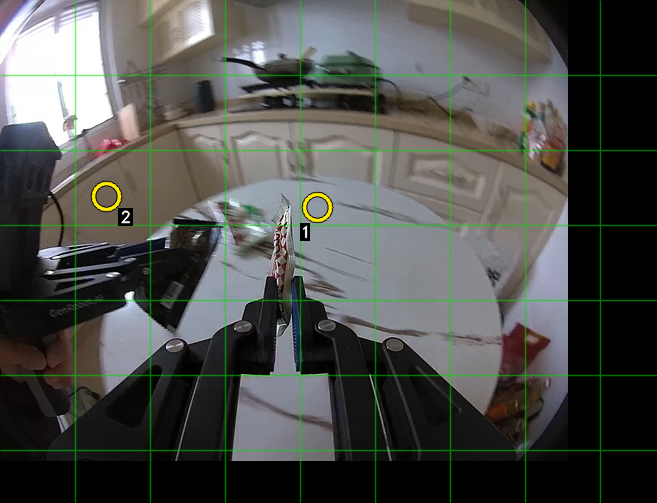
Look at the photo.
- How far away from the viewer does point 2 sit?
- 875 millimeters
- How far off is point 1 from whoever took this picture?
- 379 millimeters
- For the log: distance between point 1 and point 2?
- 1109 millimeters
